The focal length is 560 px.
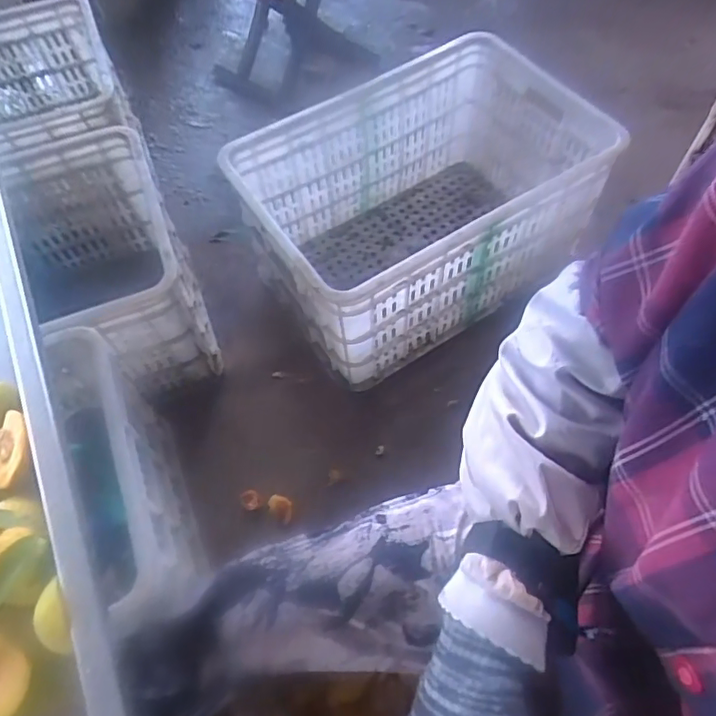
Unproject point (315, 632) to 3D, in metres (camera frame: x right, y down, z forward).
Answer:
(-0.030, 0.196, 0.400)

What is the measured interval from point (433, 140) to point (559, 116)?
0.726ft

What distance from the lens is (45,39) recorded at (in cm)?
112.8

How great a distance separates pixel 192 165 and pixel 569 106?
78.9 centimetres

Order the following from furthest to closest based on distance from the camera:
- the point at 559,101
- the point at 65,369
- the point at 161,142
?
the point at 161,142, the point at 559,101, the point at 65,369

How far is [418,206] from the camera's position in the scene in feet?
3.50

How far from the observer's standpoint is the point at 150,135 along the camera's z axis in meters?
1.27

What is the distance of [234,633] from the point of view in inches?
15.25

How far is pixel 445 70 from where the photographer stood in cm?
93.6

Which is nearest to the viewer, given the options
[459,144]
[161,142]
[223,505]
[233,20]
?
[223,505]

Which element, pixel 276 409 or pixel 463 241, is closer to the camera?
pixel 463 241

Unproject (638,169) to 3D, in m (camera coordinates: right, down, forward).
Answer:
(0.771, -0.518, 1.540)

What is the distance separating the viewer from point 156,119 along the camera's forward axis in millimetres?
1300

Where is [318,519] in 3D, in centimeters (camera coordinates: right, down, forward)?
(-6.0, 24.4, 84.5)

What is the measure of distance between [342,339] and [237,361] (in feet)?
0.94

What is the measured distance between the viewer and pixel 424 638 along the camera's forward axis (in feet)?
1.39

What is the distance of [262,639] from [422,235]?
2.713ft

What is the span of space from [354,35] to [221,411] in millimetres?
1160

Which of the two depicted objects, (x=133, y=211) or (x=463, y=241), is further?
(x=133, y=211)

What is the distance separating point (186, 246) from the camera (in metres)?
1.08

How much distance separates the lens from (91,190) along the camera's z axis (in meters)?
0.96

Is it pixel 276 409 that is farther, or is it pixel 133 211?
pixel 133 211

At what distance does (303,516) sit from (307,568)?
434mm
